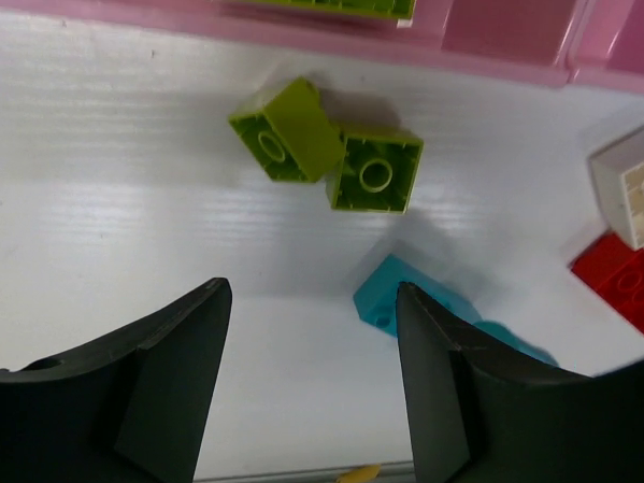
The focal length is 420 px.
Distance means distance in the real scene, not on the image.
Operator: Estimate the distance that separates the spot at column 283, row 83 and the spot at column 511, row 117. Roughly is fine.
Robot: about 10 cm
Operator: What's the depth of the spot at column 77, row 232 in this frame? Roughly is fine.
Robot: about 18 cm
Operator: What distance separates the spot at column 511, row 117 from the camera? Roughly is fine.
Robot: about 18 cm
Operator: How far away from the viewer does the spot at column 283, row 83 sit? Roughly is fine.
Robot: about 16 cm
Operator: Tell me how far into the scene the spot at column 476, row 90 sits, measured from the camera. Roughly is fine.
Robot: about 18 cm
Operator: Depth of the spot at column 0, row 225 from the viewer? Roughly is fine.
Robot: about 18 cm
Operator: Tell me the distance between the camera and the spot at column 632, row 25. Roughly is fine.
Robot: about 16 cm
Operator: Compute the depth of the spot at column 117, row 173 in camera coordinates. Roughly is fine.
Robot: about 17 cm
